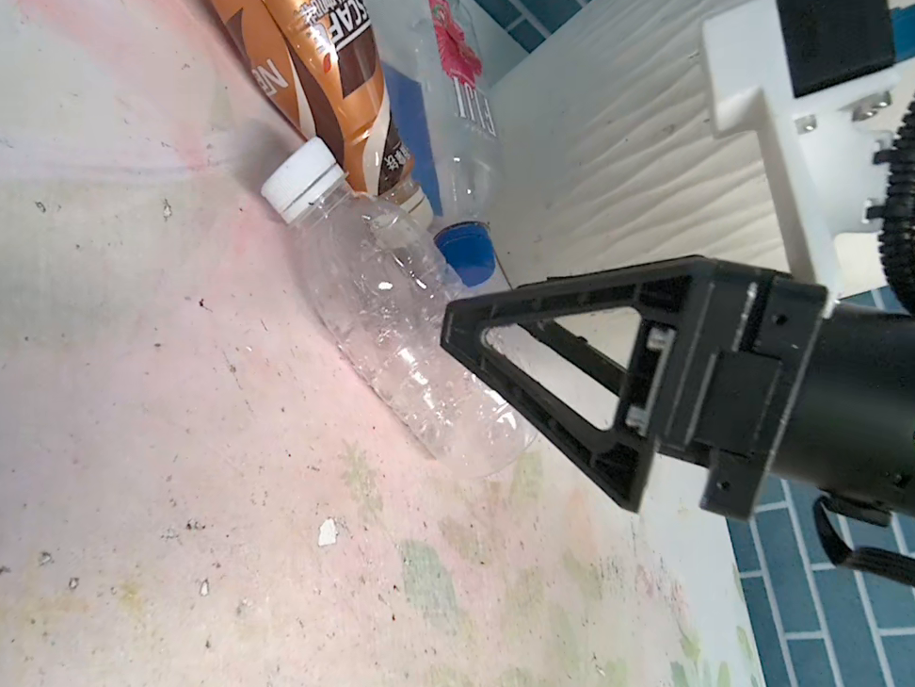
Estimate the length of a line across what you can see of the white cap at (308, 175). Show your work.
Real size ~ 3.4 cm
Edge pixels: (270, 204), (334, 156)
Apparent size = sqrt((334 - 270)**2 + (204 - 156)**2) = 80 px
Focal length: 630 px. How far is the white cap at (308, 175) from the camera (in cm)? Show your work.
Depth = focal length * real size / apparent size = 630 * 3.4 / 80 = 26.8 cm
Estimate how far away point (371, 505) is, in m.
0.288
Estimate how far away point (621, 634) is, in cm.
42.9
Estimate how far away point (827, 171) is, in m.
0.184
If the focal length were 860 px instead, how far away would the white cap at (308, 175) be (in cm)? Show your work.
Depth = focal length * real size / apparent size = 860 * 3.4 / 80 = 36.5 cm
